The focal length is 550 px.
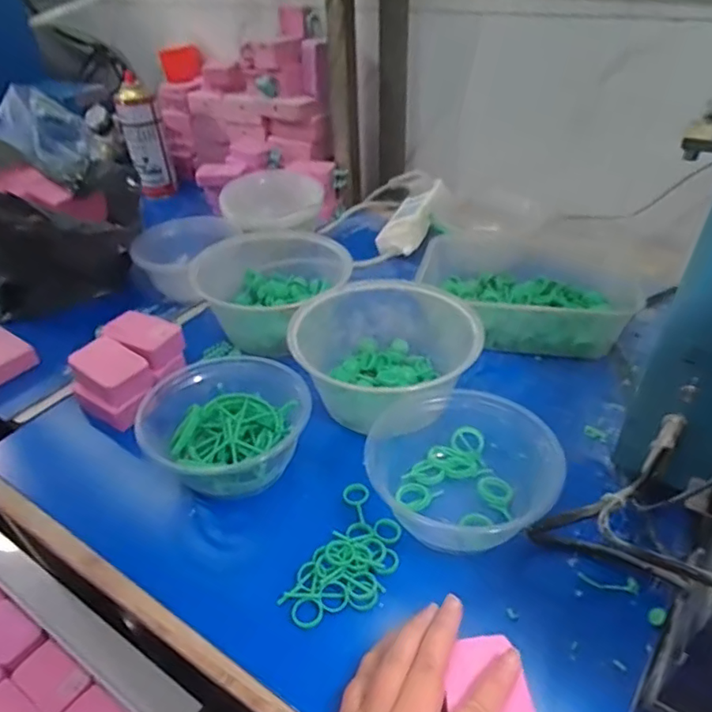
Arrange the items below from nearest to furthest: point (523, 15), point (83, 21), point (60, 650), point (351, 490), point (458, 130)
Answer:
point (351, 490) < point (60, 650) < point (523, 15) < point (458, 130) < point (83, 21)

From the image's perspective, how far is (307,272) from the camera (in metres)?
0.672

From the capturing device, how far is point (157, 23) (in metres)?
1.063

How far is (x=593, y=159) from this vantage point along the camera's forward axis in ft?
2.539

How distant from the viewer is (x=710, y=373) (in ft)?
1.168

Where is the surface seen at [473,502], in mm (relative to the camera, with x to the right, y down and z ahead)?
(90, 114, 412)

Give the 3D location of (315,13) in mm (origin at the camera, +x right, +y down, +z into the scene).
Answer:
(-57, -476, 823)

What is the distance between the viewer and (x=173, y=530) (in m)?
0.458

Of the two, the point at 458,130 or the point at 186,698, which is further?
the point at 458,130

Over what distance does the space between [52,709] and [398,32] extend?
868 mm

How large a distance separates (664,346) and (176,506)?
15.52 inches

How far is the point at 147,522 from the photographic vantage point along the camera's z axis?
468 mm

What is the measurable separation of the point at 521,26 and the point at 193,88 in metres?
0.532

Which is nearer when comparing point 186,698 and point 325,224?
point 186,698

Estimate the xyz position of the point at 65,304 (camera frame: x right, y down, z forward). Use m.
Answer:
(-0.366, -0.061, 0.695)

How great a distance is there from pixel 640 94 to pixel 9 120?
839 mm

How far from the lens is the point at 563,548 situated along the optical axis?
38.9 cm

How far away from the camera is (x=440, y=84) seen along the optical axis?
2.653ft

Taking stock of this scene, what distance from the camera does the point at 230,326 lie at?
1.945 feet

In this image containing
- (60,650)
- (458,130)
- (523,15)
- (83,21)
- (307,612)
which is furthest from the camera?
(83,21)

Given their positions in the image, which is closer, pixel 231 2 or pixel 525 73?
pixel 525 73

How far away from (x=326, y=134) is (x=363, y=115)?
6.3 centimetres
